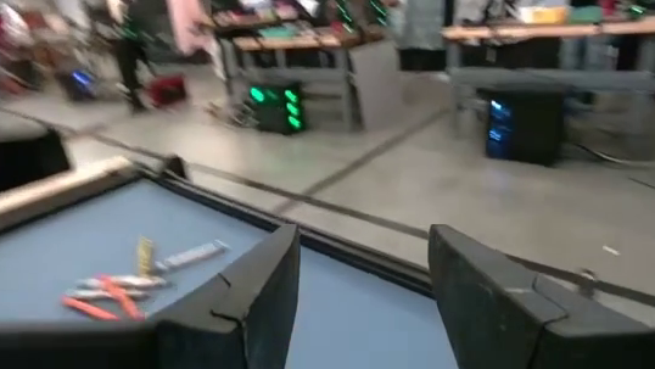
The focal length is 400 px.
When pixel x=409, y=269 and pixel x=586, y=11 are compared by camera distance, the farther is pixel x=586, y=11.
Pixel x=409, y=269 and pixel x=464, y=320 are 1.0ft apart.
Checking pixel x=85, y=245 against pixel x=367, y=104, the farther from the camera turns out to be pixel x=367, y=104.
